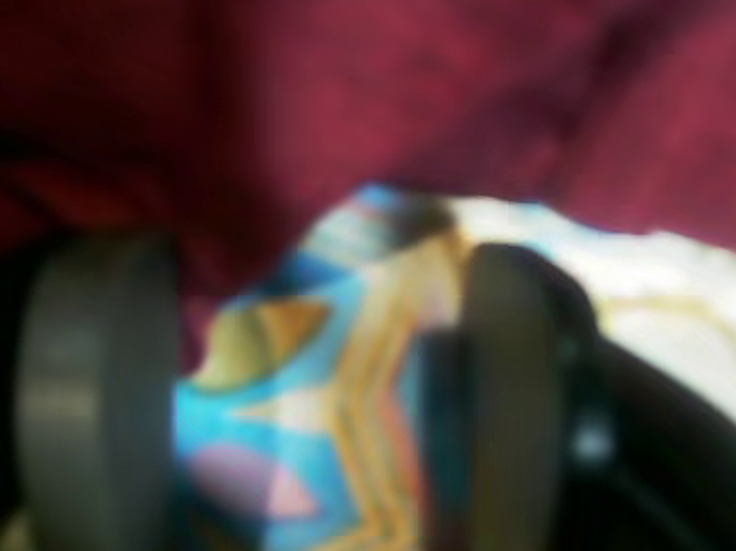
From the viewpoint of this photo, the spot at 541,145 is 11.2 centimeters away.
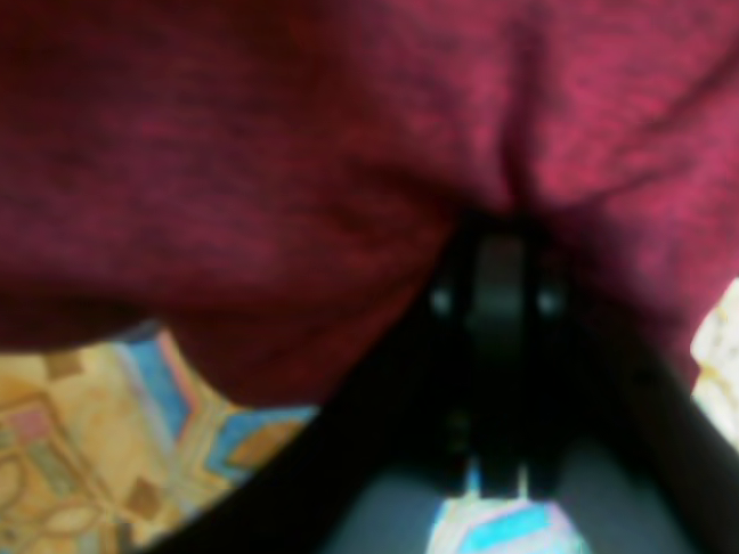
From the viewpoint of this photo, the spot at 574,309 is 8.9 centimeters away.
